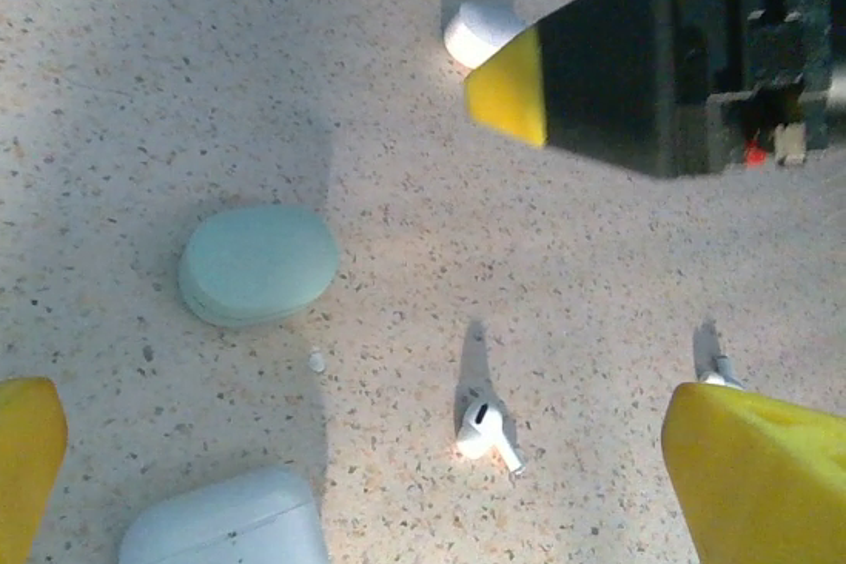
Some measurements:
### If this photo were placed immediately to the left of another photo, would the mint case located at (258, 265) be closer to the join than to this photo's outer edge?
(a) no
(b) yes
(a)

### Scanning the photo from its left edge to its right, does the centre come after or before the white case located at (227, 524)?
(a) before
(b) after
(b)

